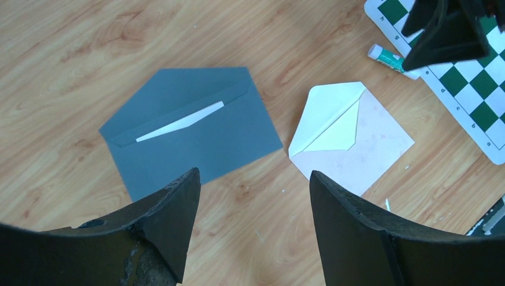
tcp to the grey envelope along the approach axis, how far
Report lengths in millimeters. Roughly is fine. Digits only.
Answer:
148
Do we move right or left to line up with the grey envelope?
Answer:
left
